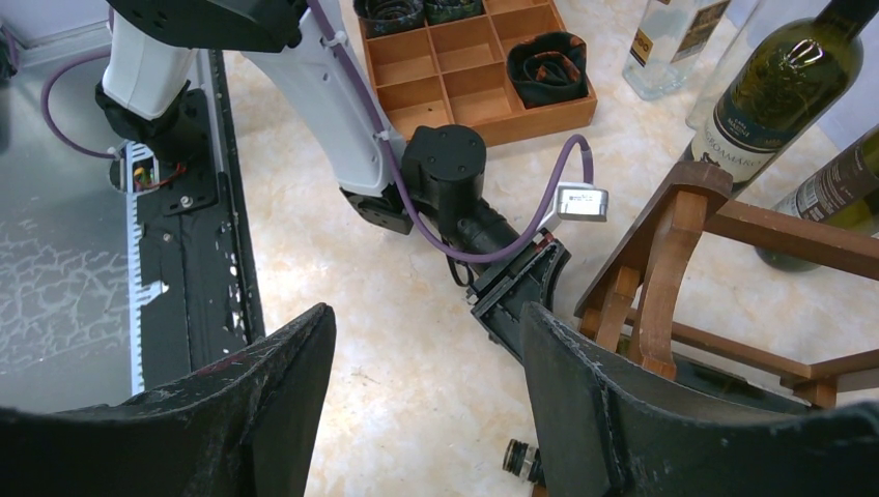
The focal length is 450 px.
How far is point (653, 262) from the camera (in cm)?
23.7
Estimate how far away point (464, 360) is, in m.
0.466
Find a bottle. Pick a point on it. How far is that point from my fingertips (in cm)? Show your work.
Where the fingertips would meet: at (427, 313), depth ≈ 14.9 cm
Bottle: at (800, 69), depth ≈ 34.2 cm
Forward = object depth − fingertip depth = 34.2 − 14.9 = 19.3 cm
Right of the fingertips ≈ 28.2 cm
Down from the fingertips ≈ -16.1 cm
Total distance = √(forward² + right² + down²) = √(19.3² + 28.2² + (-16.1)²) = 37.8 cm
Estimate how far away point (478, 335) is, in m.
0.475
